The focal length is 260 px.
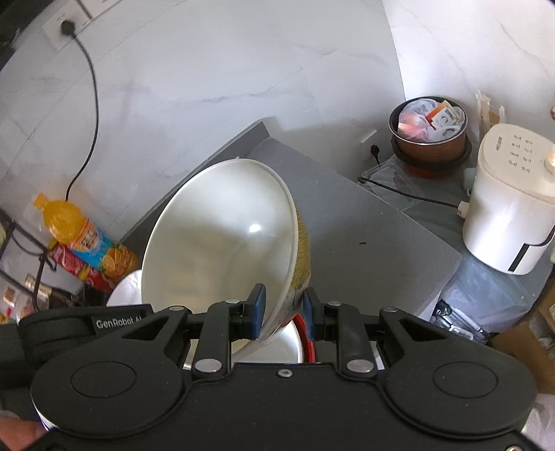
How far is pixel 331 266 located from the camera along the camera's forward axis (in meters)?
0.336

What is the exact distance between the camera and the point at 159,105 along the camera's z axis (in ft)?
1.423

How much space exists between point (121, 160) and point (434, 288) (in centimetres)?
58.8

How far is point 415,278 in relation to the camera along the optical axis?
0.278 metres

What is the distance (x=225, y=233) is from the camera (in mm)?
209

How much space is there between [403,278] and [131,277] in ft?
1.591

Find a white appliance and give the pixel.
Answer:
[506, 209]

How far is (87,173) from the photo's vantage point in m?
0.413

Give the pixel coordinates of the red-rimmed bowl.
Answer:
(301,341)

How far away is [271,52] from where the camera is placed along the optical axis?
490 millimetres

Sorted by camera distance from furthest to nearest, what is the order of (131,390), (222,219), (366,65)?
(366,65), (222,219), (131,390)

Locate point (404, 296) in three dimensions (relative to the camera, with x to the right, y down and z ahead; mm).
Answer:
(140, 80, 272)

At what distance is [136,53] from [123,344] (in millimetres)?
524

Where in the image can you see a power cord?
[97,114]

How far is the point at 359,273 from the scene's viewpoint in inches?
12.39

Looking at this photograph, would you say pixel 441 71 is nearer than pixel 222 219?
No

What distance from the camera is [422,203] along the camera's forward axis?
0.592m

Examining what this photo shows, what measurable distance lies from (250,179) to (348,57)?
25.33 inches

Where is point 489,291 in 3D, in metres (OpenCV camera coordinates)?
(0.455, 0.139, 0.427)

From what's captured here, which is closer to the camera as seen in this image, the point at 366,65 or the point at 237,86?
the point at 237,86
